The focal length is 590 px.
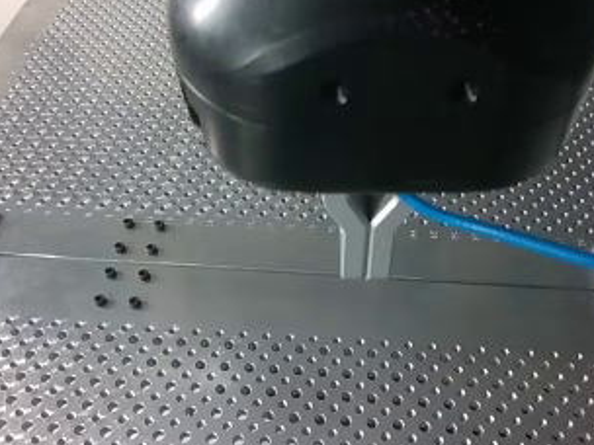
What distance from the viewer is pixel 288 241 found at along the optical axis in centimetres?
56.9

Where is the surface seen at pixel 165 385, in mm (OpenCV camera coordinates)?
(-105, 130, 473)

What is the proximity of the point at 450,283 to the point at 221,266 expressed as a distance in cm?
21.0

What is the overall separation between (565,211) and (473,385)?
226mm

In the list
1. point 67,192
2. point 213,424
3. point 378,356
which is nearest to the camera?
point 213,424

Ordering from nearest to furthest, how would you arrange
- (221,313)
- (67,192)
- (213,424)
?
1. (213,424)
2. (221,313)
3. (67,192)

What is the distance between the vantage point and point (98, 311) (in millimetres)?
520

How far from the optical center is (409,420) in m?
0.448

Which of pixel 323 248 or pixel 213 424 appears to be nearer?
pixel 213 424

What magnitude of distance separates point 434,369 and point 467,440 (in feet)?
0.198

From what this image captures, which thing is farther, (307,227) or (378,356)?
(307,227)

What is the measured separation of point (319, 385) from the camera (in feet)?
1.542

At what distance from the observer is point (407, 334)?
49.8 centimetres

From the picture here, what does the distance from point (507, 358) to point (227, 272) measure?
25.4 cm

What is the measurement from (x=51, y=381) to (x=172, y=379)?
0.096m

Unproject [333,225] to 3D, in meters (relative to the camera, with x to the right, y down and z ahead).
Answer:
(0.036, 0.003, 0.583)

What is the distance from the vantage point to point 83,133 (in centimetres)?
67.7

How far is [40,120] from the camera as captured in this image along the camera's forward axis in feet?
2.275

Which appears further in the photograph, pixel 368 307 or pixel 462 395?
pixel 368 307

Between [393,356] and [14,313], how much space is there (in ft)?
1.070

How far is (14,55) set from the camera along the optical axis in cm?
77.8

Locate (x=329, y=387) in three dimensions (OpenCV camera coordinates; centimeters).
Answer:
(2.6, 13.2, 46.8)

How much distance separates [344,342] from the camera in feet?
1.622
